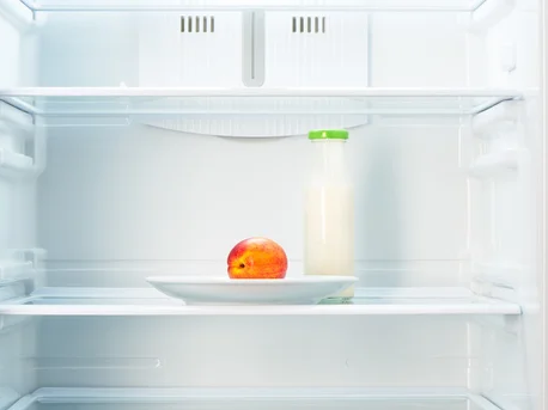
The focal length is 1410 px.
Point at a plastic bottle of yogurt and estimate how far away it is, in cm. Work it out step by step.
Pixel: (329, 210)
Edges: (328, 130), (332, 299)
Apparent span = √((332 - 328)² + (299 - 130)²) = 169 px
Real span ≈ 21.0 cm
Depth = focal length · real span / apparent span = 1410 · 21.0 / 169 = 175.2 cm
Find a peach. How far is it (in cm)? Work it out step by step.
Pixel: (257, 259)
Edges: (226, 259), (287, 259)
Apparent span = 287 - 226 = 61 px
Real span ≈ 7.4 cm
Depth = focal length · real span / apparent span = 1410 · 7.4 / 61 = 171.0 cm
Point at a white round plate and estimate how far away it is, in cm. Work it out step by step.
Pixel: (253, 288)
Edges: (147, 281), (355, 281)
Apparent span = 355 - 147 = 208 px
Real span ≈ 23.9 cm
Depth = focal length · real span / apparent span = 1410 · 23.9 / 208 = 162.0 cm
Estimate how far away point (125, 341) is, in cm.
187.7
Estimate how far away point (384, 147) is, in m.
1.897
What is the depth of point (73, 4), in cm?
185.7
